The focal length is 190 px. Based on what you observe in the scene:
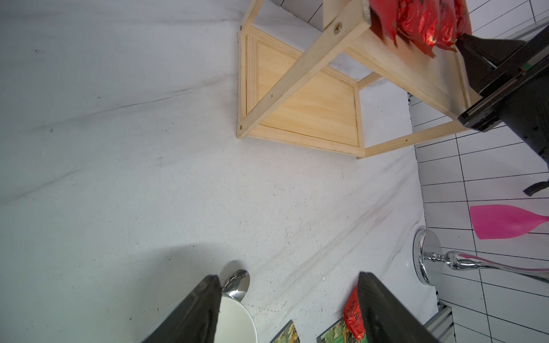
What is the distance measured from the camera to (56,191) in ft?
0.61

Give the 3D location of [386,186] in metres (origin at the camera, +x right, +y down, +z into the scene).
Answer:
(0.277, 0.037, 0.526)

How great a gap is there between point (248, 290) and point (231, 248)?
0.06 m

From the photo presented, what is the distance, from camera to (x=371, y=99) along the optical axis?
0.55m

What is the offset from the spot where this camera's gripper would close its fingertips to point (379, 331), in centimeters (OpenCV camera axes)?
(3.7, 0.7, -2.1)

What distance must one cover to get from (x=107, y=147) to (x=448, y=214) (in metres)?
0.84

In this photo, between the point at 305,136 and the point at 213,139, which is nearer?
the point at 213,139

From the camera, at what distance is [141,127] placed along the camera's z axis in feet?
0.77

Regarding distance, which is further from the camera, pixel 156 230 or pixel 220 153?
pixel 220 153

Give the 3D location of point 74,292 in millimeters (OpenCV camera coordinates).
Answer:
(-201, 107, 184)

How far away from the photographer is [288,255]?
0.32 meters

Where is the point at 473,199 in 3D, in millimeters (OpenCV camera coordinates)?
(562, 75, 573)

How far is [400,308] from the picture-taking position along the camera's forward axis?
0.07 metres

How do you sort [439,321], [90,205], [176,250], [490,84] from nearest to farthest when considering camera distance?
1. [490,84]
2. [90,205]
3. [176,250]
4. [439,321]

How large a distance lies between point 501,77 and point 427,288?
0.61 meters

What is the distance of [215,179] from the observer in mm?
273

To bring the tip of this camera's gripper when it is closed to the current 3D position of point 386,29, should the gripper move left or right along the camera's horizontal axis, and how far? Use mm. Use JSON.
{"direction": "right", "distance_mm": 77}

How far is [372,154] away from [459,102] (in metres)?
0.18

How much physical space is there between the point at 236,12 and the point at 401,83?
310 mm

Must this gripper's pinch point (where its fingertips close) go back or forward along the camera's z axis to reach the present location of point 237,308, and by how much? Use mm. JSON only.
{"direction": "forward", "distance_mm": 114}

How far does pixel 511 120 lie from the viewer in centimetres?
18.0

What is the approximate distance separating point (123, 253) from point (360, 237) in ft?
1.36

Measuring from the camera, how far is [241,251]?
280 millimetres

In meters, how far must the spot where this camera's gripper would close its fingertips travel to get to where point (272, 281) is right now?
0.23

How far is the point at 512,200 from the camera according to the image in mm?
511

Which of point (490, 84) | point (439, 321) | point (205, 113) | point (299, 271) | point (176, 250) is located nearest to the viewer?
point (490, 84)
